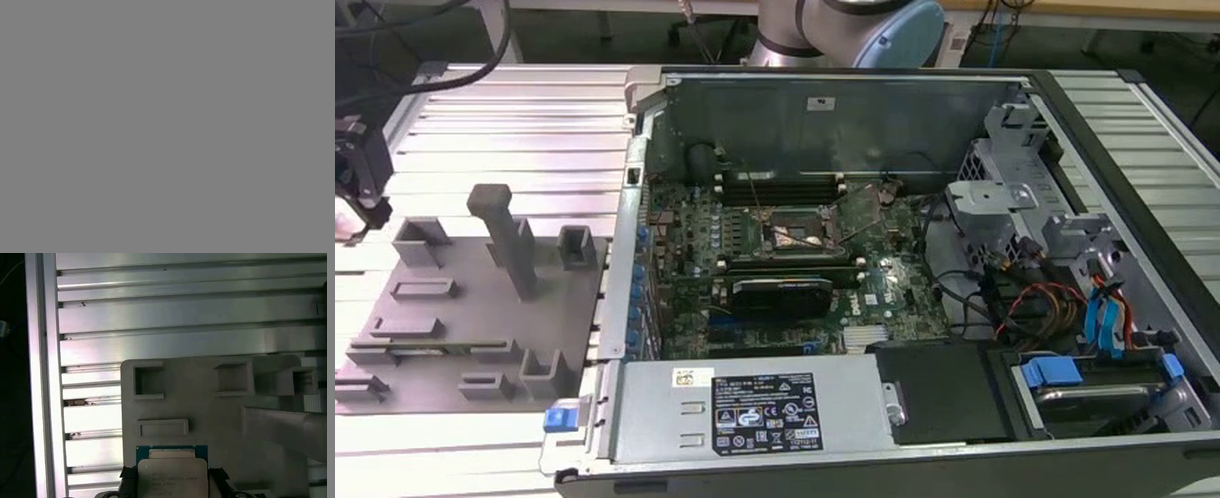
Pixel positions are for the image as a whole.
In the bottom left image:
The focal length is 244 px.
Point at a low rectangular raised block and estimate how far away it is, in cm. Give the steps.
Location: (164, 428)
Edges: (140, 428), (188, 427)
Size in pixels = sqrt((188 - 140)^2 + (428 - 427)^2) = 48 px
Physical size: about 5.4 cm
Depth = focal length * physical size / size in pixels = 244 * 5.4 / 48 = 27.5 cm
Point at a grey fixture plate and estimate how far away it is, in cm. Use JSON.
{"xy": [208, 412], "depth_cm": 28.6}
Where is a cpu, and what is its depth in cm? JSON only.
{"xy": [172, 488], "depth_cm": 14.1}
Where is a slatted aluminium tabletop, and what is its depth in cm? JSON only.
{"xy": [177, 302], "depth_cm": 29.8}
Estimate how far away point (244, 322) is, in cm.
29.8
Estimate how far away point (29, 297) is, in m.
0.29
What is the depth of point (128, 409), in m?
0.28
